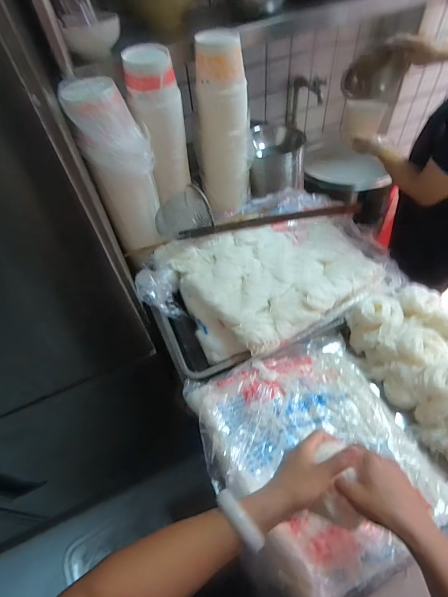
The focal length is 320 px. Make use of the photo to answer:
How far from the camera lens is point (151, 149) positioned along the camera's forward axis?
0.735m

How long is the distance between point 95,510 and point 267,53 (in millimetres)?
1713

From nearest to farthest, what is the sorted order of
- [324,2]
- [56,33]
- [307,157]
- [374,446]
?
[374,446] → [56,33] → [324,2] → [307,157]

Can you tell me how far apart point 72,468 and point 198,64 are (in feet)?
3.824

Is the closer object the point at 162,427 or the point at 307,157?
the point at 162,427

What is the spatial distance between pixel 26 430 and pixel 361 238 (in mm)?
993

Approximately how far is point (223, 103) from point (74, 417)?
0.926 m

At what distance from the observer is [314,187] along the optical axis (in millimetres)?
1164

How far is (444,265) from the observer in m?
0.961

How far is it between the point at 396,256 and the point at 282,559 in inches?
36.80

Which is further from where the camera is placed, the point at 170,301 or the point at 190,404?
the point at 170,301

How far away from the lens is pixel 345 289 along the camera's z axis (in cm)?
70.1

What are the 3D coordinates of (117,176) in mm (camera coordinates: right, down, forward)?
(-240, -274, 722)

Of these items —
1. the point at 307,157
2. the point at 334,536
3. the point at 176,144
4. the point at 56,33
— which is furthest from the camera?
the point at 307,157

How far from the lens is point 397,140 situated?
1414 millimetres

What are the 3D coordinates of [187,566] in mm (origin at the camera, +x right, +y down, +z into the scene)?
(-38, 281, 336)

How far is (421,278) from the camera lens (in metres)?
1.001

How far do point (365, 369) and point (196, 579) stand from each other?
52.7 centimetres

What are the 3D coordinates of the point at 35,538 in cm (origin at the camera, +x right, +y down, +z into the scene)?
(-71.3, 90.7, 121.4)

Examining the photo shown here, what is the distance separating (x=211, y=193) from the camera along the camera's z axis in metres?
0.946

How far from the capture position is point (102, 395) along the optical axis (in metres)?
0.992

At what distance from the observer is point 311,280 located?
0.734 m

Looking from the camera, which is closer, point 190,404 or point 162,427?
point 190,404
